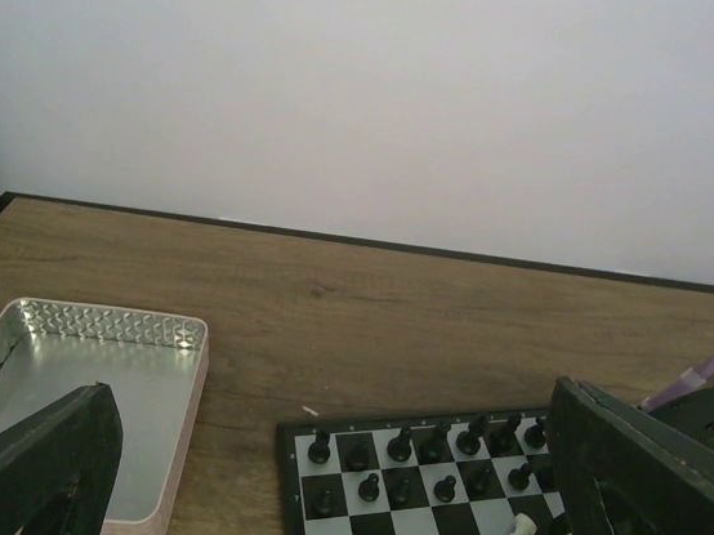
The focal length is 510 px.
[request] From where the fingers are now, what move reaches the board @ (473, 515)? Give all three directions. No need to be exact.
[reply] 106 millimeters to the right, 281 millimeters down, 180 millimeters forward
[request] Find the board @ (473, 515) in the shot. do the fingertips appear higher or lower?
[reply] higher
